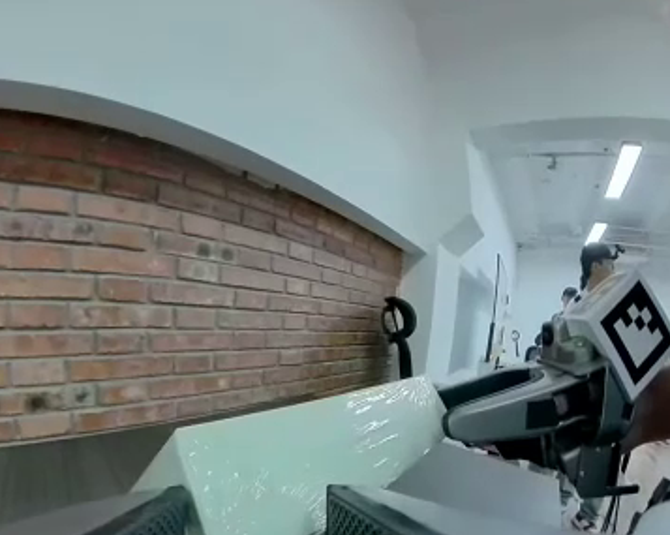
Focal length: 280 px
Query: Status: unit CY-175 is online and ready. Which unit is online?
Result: The unit online is CY-175.
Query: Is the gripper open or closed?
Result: The gripper is open, with its two jaws apart.
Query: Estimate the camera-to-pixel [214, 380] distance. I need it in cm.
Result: Somewhere near 66.5 cm.
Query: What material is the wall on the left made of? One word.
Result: Brick
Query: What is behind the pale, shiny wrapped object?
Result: A brick wall is behind it.
